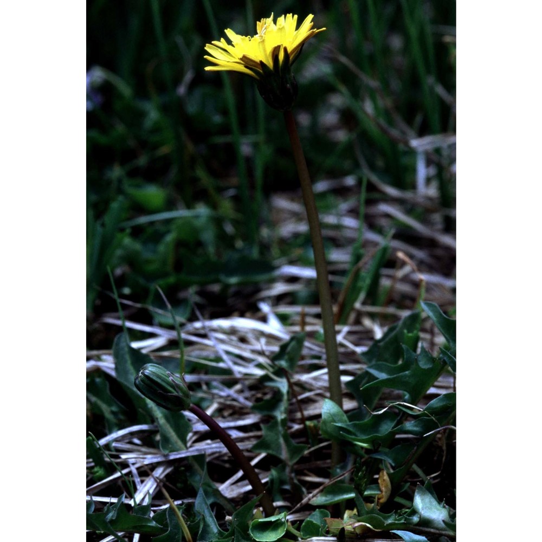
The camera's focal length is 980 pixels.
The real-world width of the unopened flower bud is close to 0.4 inches.
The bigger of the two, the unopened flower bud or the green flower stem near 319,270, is the green flower stem.
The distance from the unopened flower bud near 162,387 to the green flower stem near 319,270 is 2.2 inches.
